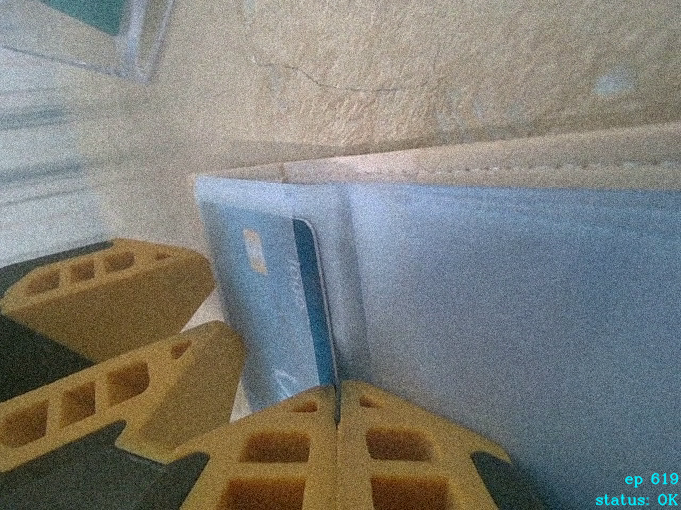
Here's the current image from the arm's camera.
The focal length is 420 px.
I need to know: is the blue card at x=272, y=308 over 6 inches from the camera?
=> no
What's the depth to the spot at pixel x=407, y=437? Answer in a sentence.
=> Looking through the camera, the spot at pixel x=407, y=437 is about 2.8 inches away.
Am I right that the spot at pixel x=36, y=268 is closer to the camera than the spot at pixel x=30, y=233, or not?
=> yes
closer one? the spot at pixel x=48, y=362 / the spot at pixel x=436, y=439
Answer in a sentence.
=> Between the spot at pixel x=436, y=439 and the spot at pixel x=48, y=362, the nearer to the camera turns out to be the spot at pixel x=436, y=439.
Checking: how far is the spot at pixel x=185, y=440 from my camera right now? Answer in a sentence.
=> Along the camera's viewing axis, the spot at pixel x=185, y=440 is 4.2 inches out.
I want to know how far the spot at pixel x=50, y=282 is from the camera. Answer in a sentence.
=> Looking through the camera, the spot at pixel x=50, y=282 is about 5.6 inches away.
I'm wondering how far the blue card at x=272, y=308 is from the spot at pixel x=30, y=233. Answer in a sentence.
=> Between the spot at pixel x=30, y=233 and the blue card at x=272, y=308, the distance is 25.1 inches.
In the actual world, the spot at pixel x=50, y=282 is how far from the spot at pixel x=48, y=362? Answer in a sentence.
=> The real-world distance between the spot at pixel x=50, y=282 and the spot at pixel x=48, y=362 is approximately 1.1 inches.
